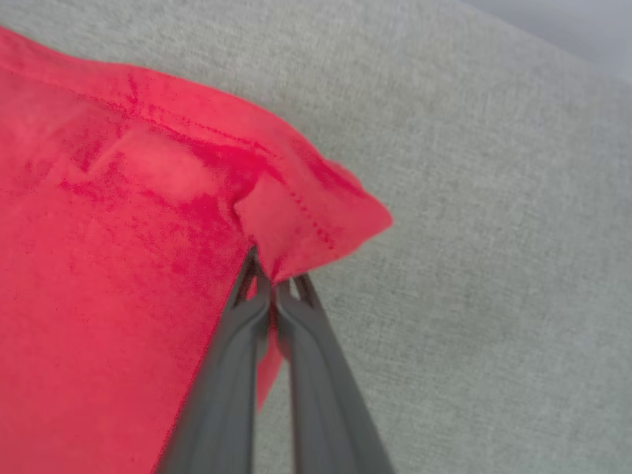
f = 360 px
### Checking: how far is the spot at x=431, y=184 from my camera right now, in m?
0.164 metres.

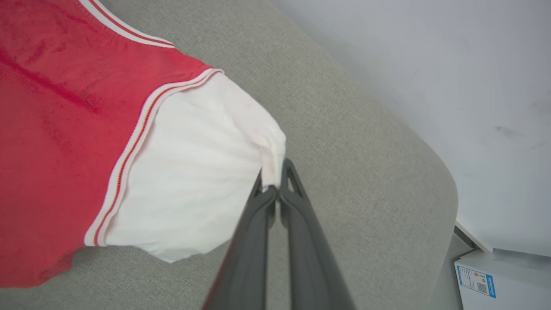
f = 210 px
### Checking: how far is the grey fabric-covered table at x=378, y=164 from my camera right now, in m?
0.305 metres.

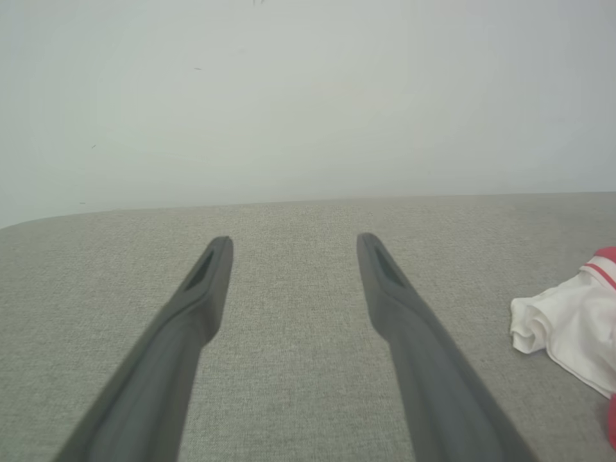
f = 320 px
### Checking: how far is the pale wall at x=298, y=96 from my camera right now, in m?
0.521 metres.

